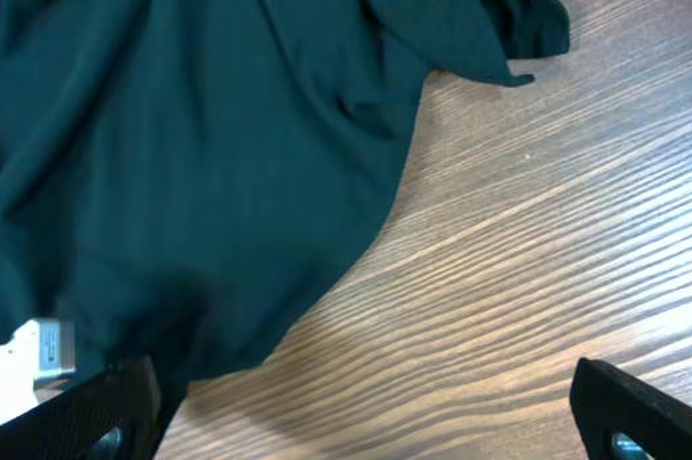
### how much do we translate the arm in the plane normal to the approach direction to target the garment located at (184, 112)
To aim the arm at the garment located at (184, 112), jog it 14.4 cm left and 1.0 cm up.

### In gripper-forward terms, how far away is the garment located at (184, 112) from the tips?
To be level with the garment located at (184, 112), the gripper must still advance 25.3 cm.

